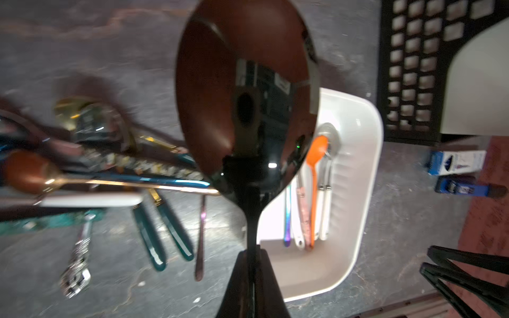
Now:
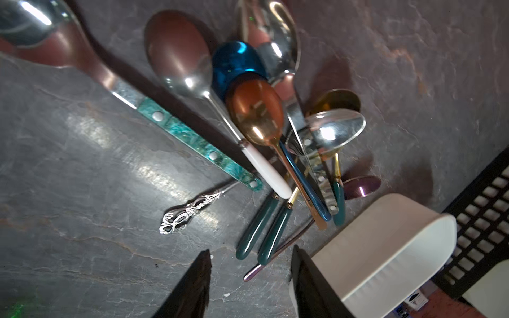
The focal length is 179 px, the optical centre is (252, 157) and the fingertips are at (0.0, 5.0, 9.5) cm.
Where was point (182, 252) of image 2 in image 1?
[111, 296]
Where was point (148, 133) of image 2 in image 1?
out of view
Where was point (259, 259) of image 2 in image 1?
[185, 258]
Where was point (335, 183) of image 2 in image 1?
[177, 154]
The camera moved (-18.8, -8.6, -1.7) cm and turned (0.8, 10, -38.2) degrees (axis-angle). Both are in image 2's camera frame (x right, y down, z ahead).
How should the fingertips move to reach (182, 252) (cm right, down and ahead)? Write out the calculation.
In image 1: (111, 296)
Lens distortion: small
With the camera's turn undone = (111, 296) rotated by (-0.8, -10, 38.2) degrees = (-25, 175)
Parallax in x = -25 − 182 = -207 px
Pixels from centre = -25 − 252 = -277 px
Depth = (focal length × move right − pixels from centre × move ahead) / parallax = (179 × (-18.8) − (-277) × (-1.7)) / (-207) = (-3365.2 − 470.9) / (-207) = -3836.1 / (-207) = 18.5 cm
Right of the camera ≈ -7.3 cm
Down from the camera ≈ 9.2 cm
From the fingertips = (right, down, depth) − fingertips = (-7.3, 9.2, 18.5) − (0.0, 5.0, 9.5) = (-7.3, 4.2, 9.0) cm
Would closing now pinch that exact spot? no
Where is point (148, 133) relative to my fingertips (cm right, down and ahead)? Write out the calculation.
In image 1: out of view, so can't triangulate
Depth by eye ≈ 13.4 cm
Right of the camera = (x − centre x) × depth / focal length = (148 − 252) × 13.4 / 179 = -7.8 cm
Down from the camera = (y − centre y) × depth / focal length = (133 − 157) × 13.4 / 179 = -1.8 cm
From the fingertips = (right, down, depth) − fingertips = (-7.8, -1.8, 13.4) − (0.0, 5.0, 9.5) = (-7.8, -6.8, 3.9) cm
Would closing now pinch that exact spot? no
